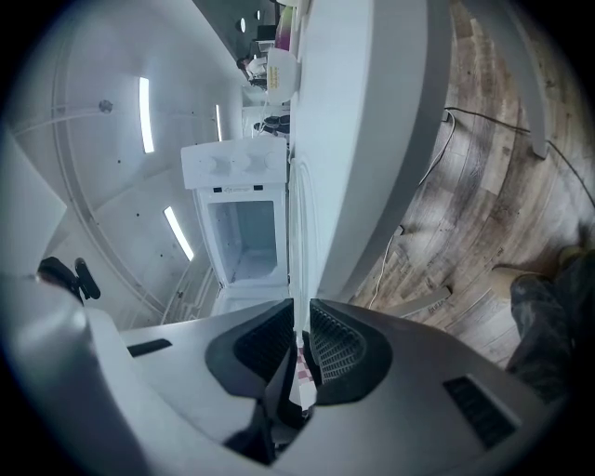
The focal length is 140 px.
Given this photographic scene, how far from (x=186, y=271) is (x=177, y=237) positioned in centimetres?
109.9

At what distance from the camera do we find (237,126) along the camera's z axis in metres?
3.56

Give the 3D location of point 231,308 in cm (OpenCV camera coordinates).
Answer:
(-20.6, 21.9, 36.3)

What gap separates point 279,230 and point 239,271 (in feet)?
0.84

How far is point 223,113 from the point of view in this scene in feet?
10.68

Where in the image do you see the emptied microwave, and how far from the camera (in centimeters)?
(236,218), 55.0 centimeters

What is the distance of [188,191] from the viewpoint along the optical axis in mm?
3124

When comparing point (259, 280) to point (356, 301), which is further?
point (356, 301)

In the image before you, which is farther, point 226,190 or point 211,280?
point 211,280

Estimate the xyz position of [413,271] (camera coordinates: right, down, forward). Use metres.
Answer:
(0.677, 0.226, 0.697)

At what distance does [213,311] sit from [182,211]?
3.91 meters

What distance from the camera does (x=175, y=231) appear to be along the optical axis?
2.07 m

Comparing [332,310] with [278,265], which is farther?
[278,265]

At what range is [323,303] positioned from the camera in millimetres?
95

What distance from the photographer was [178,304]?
7.756 ft

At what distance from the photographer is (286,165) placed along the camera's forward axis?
0.902 ft

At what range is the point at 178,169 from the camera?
265.1 cm

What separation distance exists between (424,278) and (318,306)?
0.88 m
